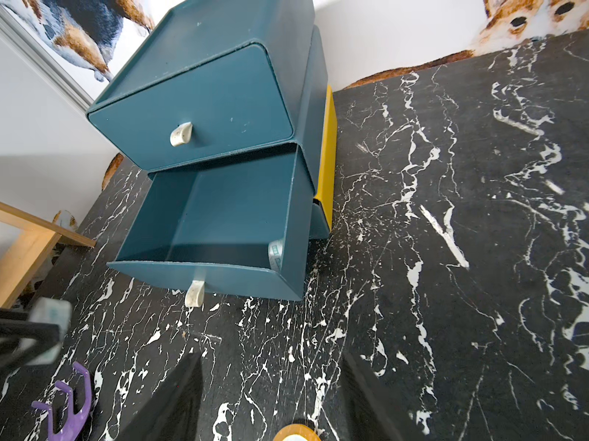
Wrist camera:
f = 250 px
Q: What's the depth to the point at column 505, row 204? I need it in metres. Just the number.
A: 0.282
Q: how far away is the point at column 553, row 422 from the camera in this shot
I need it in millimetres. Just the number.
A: 193
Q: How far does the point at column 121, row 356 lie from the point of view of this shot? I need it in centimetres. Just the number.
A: 33.3
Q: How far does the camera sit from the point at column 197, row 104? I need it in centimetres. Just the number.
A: 19.2
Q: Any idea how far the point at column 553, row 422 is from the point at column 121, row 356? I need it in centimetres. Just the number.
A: 45.9
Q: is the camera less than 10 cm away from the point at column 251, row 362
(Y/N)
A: N.
